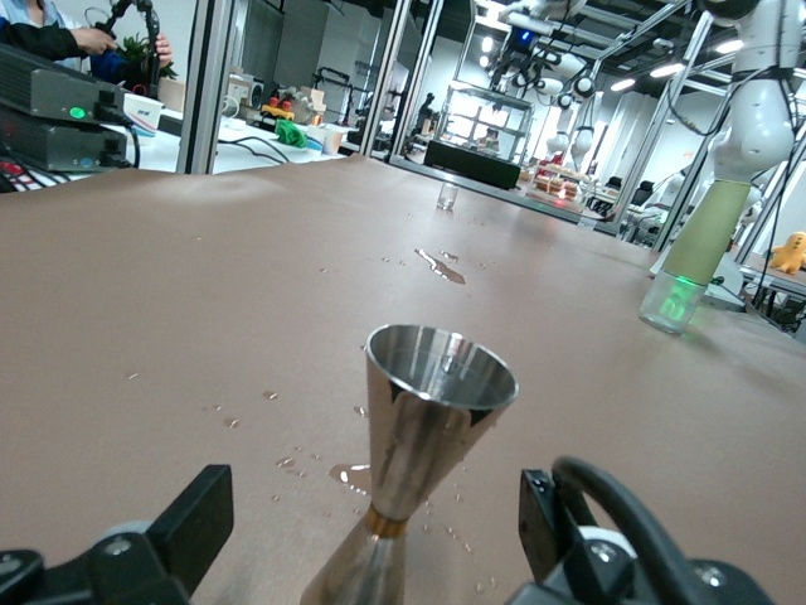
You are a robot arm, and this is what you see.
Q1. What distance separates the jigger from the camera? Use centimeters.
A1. The depth is 12.8cm.

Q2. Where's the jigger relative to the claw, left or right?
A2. The jigger? right.

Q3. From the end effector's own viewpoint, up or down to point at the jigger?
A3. Up, in the camera frame.

